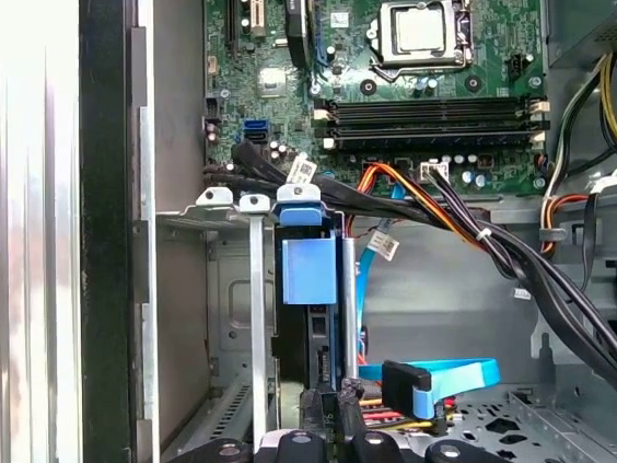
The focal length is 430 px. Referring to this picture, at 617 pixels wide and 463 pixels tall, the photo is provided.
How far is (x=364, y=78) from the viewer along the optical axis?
317 mm

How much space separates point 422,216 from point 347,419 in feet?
0.506

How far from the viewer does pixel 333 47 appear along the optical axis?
319 millimetres

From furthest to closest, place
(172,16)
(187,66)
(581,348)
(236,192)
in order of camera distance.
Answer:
(236,192) → (187,66) → (172,16) → (581,348)

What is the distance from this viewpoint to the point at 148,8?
169mm

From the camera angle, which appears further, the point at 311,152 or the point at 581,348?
the point at 311,152

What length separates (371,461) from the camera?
0.326ft

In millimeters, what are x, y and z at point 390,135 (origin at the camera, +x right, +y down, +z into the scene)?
(56, -67, 302)

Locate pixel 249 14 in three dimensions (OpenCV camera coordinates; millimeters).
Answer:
(-43, -159, 318)

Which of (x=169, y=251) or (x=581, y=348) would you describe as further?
(x=169, y=251)

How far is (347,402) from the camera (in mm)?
149

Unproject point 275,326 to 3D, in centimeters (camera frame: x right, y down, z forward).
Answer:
(-1.4, 3.9, 17.8)

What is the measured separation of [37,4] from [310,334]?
1.181ft

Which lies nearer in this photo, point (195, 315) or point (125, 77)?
point (125, 77)

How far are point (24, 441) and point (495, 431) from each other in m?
0.353

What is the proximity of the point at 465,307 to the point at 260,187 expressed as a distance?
0.180 meters

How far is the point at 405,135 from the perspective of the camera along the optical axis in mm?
301

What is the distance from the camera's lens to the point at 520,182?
1.015 ft

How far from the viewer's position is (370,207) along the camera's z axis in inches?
9.92

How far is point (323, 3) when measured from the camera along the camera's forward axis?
32.2cm

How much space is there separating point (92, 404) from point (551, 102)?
0.344 m

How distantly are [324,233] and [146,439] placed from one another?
0.351 feet

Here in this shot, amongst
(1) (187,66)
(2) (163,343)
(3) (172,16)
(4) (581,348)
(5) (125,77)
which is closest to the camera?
(5) (125,77)
